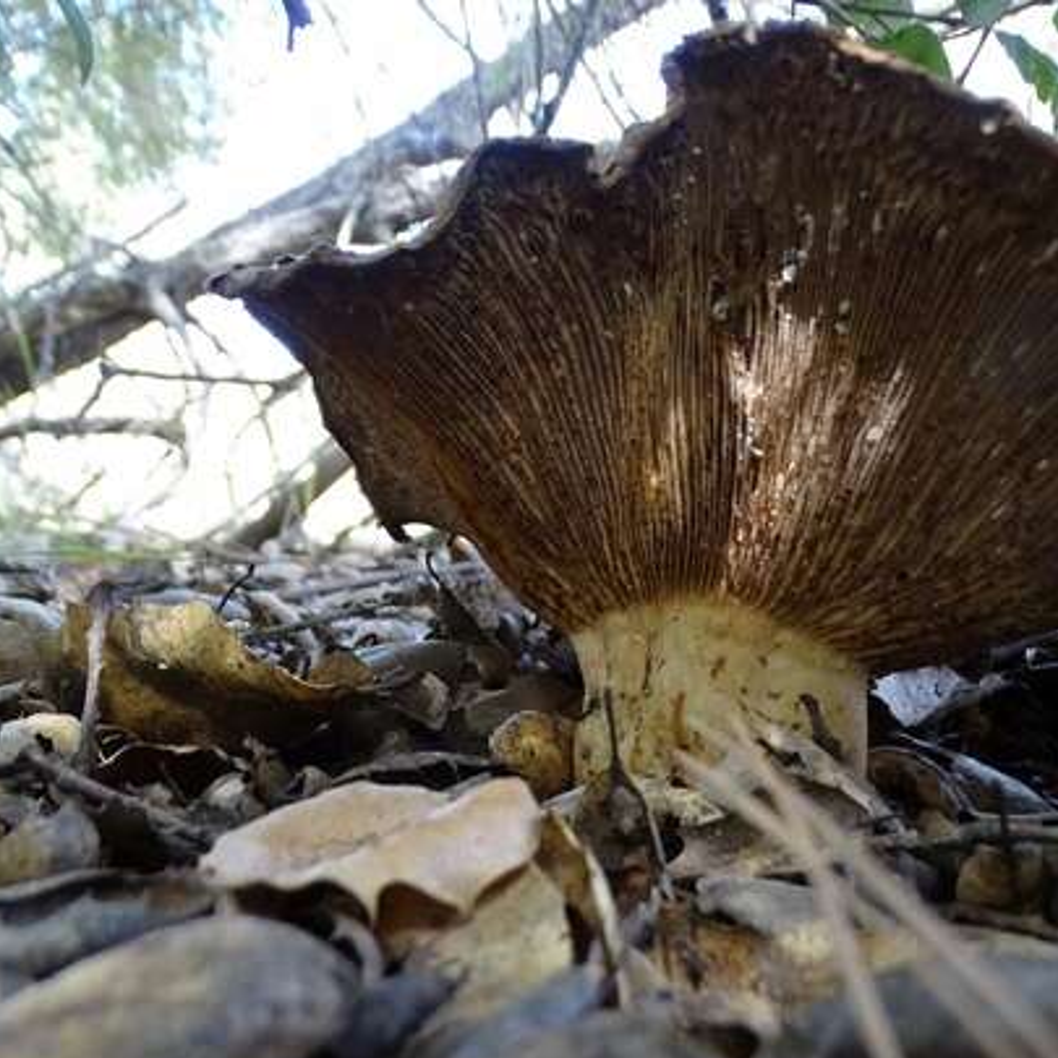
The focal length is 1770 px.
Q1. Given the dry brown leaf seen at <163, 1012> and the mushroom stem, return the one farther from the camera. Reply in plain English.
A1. From the camera's viewpoint, the farther of the dry brown leaf seen at <163, 1012> and the mushroom stem is the mushroom stem.

